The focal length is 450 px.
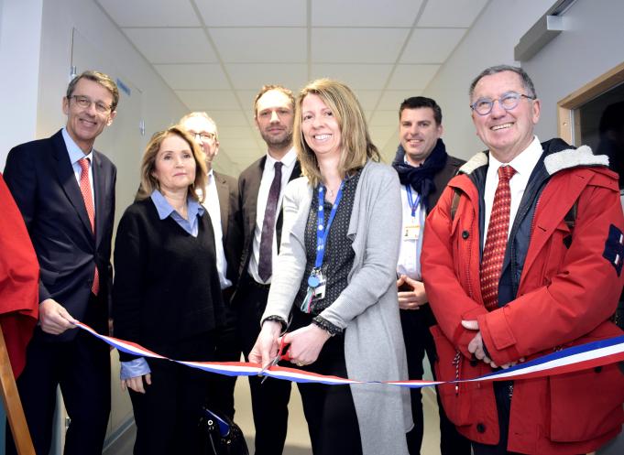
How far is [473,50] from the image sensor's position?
3.85 meters

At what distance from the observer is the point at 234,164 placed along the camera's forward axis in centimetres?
994

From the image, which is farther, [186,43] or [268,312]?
[186,43]

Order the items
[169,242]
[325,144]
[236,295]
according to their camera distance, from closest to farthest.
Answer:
[325,144]
[169,242]
[236,295]

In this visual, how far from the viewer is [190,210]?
2143mm

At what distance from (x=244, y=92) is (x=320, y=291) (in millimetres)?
4463

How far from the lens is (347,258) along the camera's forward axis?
1450mm

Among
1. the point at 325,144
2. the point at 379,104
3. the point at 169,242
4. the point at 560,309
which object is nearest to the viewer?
the point at 560,309

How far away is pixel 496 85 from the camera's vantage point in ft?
5.22

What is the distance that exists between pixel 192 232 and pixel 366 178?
939mm

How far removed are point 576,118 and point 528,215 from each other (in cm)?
134

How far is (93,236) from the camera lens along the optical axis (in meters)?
2.04

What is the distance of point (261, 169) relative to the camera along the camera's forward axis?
2471 millimetres

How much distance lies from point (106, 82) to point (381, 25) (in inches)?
95.1

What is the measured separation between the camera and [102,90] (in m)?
2.21

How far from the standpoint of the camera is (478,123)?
5.35ft

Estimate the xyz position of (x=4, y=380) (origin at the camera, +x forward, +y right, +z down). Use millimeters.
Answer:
(1446, -979, 487)

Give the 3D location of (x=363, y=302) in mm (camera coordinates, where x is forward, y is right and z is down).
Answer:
(1334, 151, 220)

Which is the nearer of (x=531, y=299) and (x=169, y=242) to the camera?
(x=531, y=299)

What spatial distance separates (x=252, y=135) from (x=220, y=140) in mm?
630

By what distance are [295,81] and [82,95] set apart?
10.7 feet

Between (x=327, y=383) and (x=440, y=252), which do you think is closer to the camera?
(x=327, y=383)

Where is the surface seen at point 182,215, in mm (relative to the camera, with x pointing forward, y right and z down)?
(2078, -591, -54)
